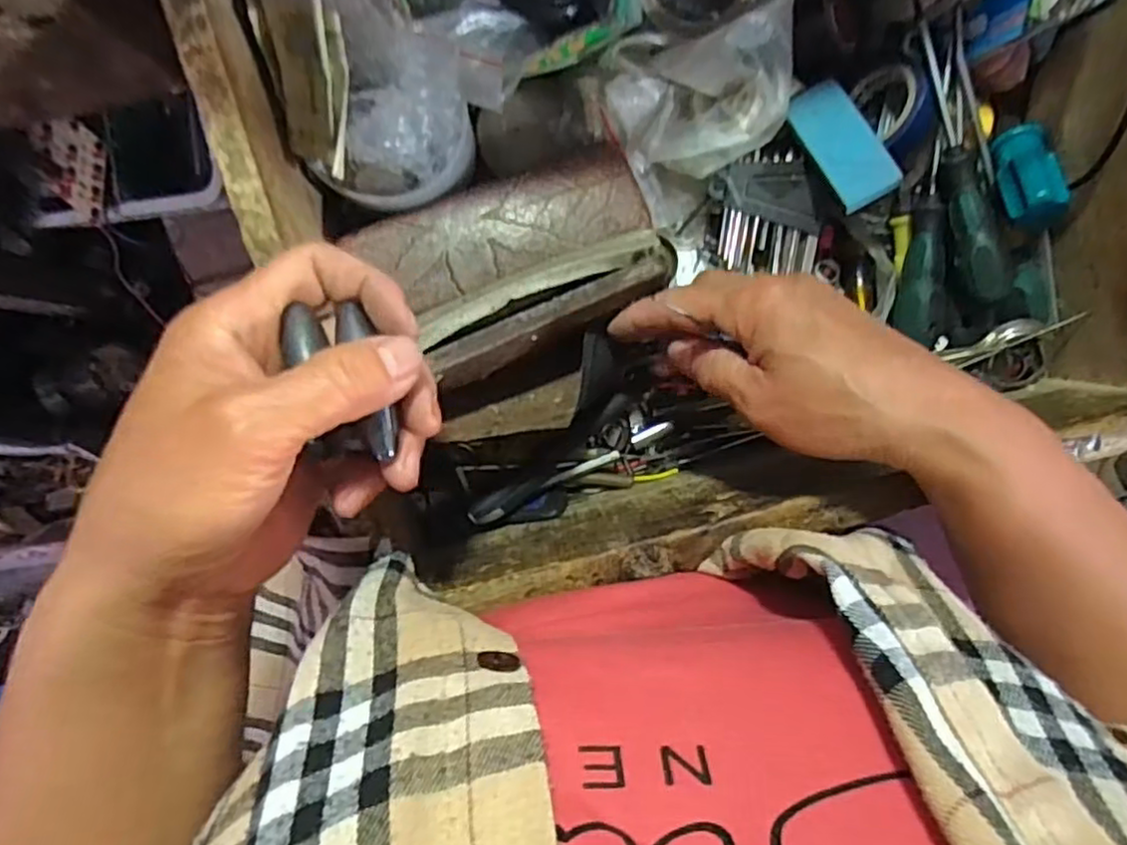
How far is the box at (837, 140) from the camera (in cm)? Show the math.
Edge pixels: (806, 89), (879, 200)
Real size ≈ 6.6 cm
Size in pixels = √((879 − 806)² + (200 − 89)²) = 133 px
Focal length ≈ 690 px
Distance = focal length × real size ÷ size in pixels = 690 × 6.6 ÷ 133 = 34.2 cm
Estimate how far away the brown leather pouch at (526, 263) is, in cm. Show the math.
Edge pixels: (412, 310), (642, 194)
Real size ≈ 12.0 cm
Size in pixels = √((642 − 412)² + (310 − 194)²) = 258 px
Distance = focal length × real size ÷ size in pixels = 690 × 12.0 ÷ 258 = 32.1 cm
